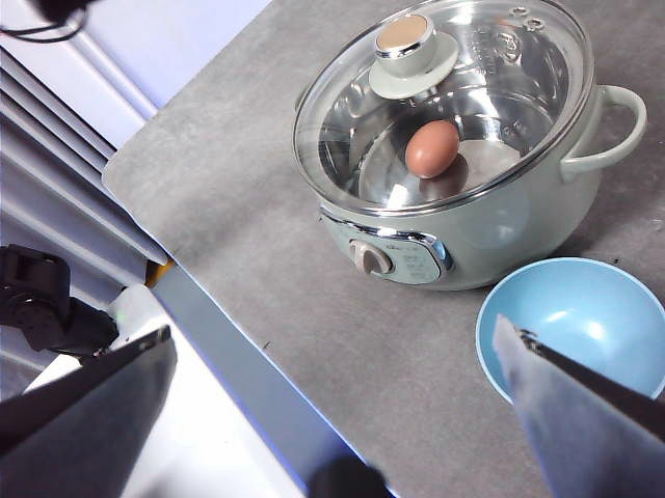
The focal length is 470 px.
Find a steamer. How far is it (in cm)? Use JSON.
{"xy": [520, 233], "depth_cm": 34.4}
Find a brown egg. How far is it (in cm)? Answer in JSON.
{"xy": [431, 148], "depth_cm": 41.5}
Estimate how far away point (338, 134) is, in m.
0.450
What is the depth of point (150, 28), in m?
1.326
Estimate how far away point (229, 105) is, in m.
0.757
